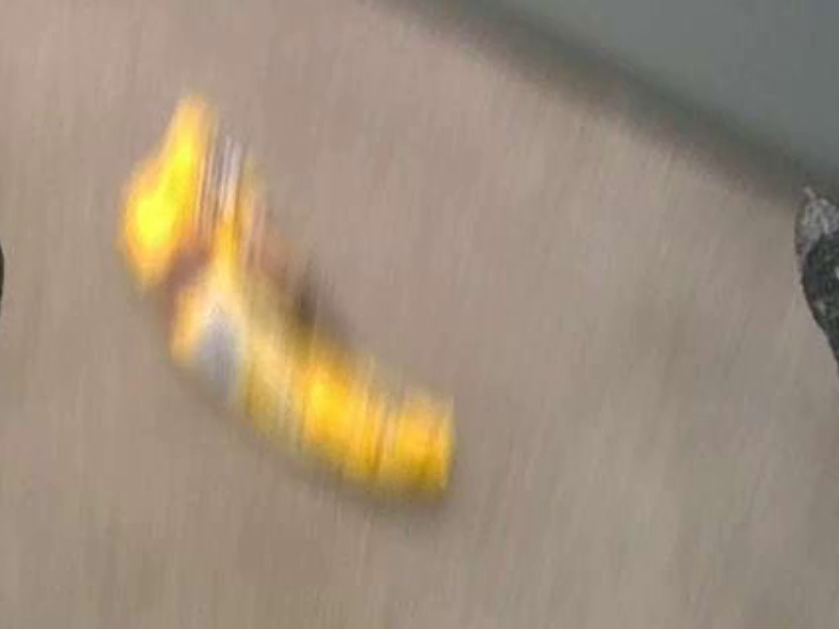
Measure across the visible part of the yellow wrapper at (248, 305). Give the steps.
Actual span ≈ 20.7 cm
Edge pixels: (138, 168), (405, 499)
Apparent span = √((405 − 138)² + (499 − 168)²) = 425 px
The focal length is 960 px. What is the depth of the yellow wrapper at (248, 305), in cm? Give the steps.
Distance from the camera = focal length × actual span ÷ apparent span = 960 × 20.7 ÷ 425 = 46.8 cm
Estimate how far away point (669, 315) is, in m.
0.618
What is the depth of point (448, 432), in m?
0.485
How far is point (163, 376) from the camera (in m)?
0.455
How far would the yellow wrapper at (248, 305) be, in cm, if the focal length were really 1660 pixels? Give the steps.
Distance from the camera = focal length × actual span ÷ apparent span = 1660 × 20.7 ÷ 425 = 80.9 cm
